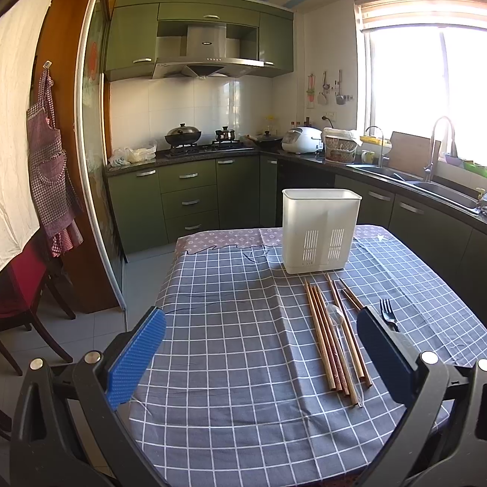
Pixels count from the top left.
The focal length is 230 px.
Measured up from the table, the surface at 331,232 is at 9.1 centimetres.
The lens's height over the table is 26.9 centimetres.
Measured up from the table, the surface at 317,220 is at 11.6 centimetres.
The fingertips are 17.6 centimetres off the table.
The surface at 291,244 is 7.0 centimetres above the table.
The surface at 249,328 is 0.0 centimetres above the table.
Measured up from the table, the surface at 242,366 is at 0.0 centimetres.
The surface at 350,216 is 12.3 centimetres above the table.
